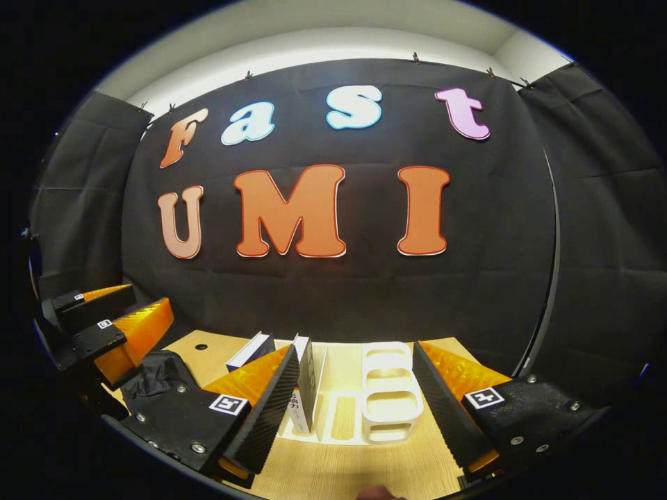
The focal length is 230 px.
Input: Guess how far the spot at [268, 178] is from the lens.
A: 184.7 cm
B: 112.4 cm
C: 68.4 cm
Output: C
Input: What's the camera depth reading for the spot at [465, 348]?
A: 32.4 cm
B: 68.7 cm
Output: B
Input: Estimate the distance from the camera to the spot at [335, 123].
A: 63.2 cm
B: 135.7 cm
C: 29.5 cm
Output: A
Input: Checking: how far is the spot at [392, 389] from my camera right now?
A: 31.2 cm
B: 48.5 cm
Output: A
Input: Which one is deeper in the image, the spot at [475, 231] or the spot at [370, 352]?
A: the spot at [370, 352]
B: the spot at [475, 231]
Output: B
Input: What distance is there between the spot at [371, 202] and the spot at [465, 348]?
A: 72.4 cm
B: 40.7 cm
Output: A
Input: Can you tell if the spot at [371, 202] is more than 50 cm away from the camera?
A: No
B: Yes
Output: B
